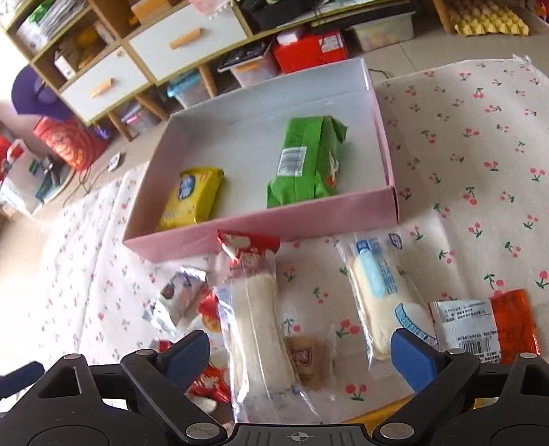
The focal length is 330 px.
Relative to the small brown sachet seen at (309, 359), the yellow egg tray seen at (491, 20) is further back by 61.5 cm.
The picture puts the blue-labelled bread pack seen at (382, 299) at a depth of 19.6 cm.
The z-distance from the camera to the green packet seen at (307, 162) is 25.7 cm.
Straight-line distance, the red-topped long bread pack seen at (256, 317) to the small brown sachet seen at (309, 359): 4.4 cm.
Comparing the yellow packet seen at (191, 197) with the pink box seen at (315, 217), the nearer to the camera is the pink box.
